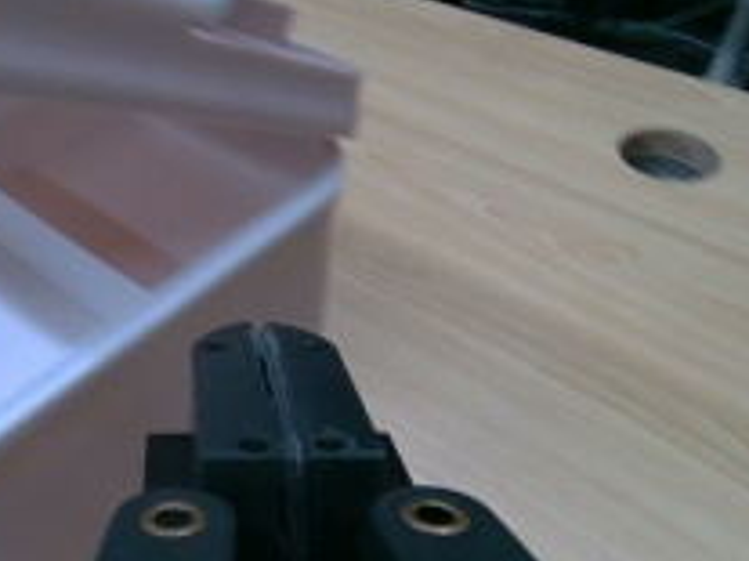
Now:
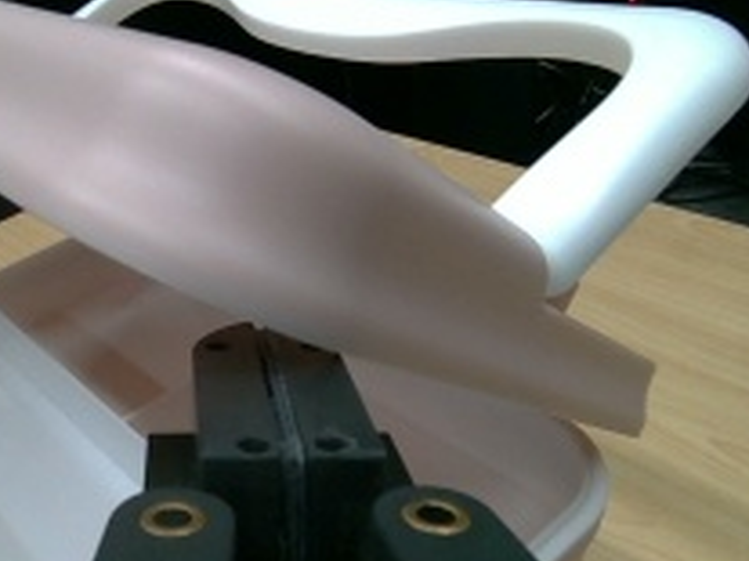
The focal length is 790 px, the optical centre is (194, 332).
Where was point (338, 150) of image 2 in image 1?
moved
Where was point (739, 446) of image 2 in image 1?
[509, 213]
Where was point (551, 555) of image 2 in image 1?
[290, 221]
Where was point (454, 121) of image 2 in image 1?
out of view
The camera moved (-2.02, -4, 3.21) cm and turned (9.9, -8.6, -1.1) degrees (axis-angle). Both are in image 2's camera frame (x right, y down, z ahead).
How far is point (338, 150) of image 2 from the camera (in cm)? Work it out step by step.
In image 1: it moved, so can't triangulate
Depth ≈ 7.8 cm
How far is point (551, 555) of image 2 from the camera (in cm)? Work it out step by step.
In image 1: (290, 221)
Lens distortion: small
Corrected for the turn = (290, 221) rotated by (-9.9, 8.6, 1.1) degrees = (413, 360)
Disparity in y = 360 - 555 = -195 px
Pixels from centre = 360 - 332 = 28 px
Depth = (focal length · move down - pixels from centre · move ahead) / disparity = (790 · (-4) - 28 · 3.21) / (-195) = (-3160 - 89.88) / (-195) = -3249.88 / (-195) = 16.7 cm
